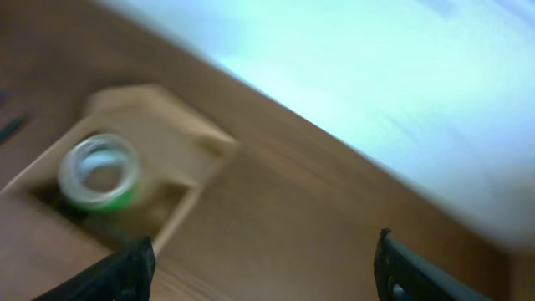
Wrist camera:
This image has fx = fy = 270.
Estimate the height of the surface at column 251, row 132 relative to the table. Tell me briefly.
Its height is 0.0 cm.
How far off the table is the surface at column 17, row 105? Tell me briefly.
Its height is 0.0 cm.
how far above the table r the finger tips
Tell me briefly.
The drop is 39.7 cm.
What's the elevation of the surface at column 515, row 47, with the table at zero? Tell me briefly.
It's 34.3 cm up.
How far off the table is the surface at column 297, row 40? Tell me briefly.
Its height is 16.9 cm.
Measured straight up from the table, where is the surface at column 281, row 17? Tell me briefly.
It's 18.9 cm up.
